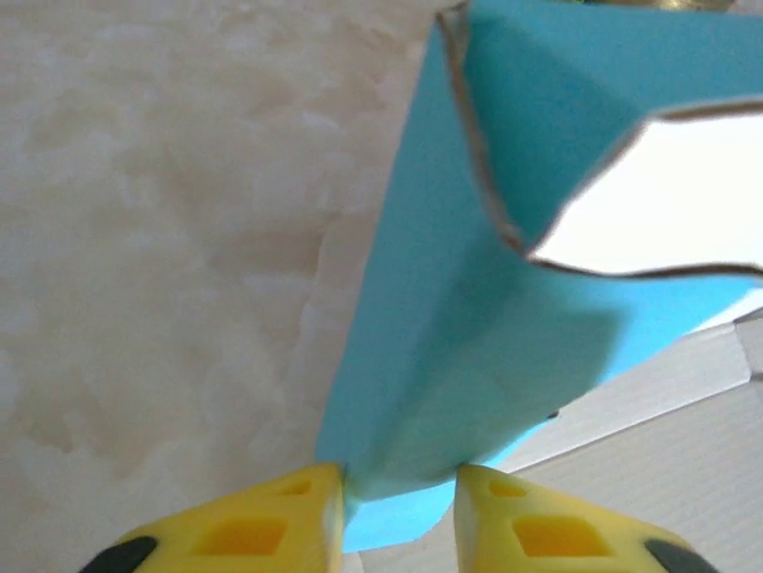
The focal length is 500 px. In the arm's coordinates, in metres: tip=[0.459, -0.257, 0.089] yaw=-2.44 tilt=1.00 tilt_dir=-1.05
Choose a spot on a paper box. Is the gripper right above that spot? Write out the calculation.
Paper box: pixel (596, 189)
Spot straight below the gripper: (400, 489)
Offset right in the image ≈ -0.001 m
Offset up in the image ≈ 0.013 m
Image right, in the arm's axes = (cos(yaw), sin(yaw)) = (cos(-2.44), sin(-2.44)) = (-0.764, -0.645)
Image up, in the arm's axes = (-sin(yaw), cos(yaw)) = (0.645, -0.764)
Move = offset right × image right + offset up × image up = -0.001 × (-0.764, -0.645) + 0.013 × (0.645, -0.764) = (0.009, -0.009) m
Goal = tip + move = (0.459, -0.257) + (0.009, -0.009) = (0.468, -0.266) m
Length of the move = √(0.009² + (-0.009)²) = 0.013 m
Lined up (within 0.02 m)? 0.013 < 0.02, so yes
